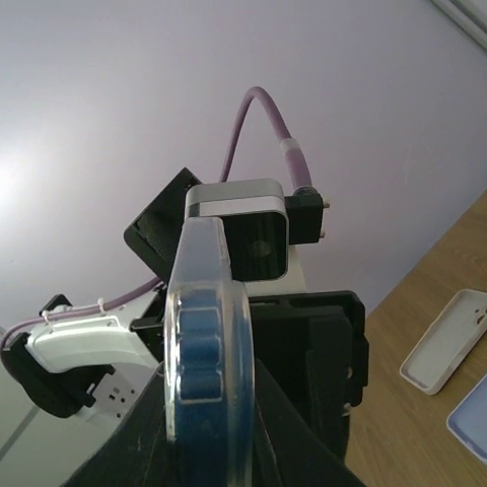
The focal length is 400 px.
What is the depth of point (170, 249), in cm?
26.8
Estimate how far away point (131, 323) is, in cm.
34.8
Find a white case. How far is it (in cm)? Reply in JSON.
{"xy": [468, 315], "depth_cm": 52.5}
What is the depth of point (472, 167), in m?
0.72
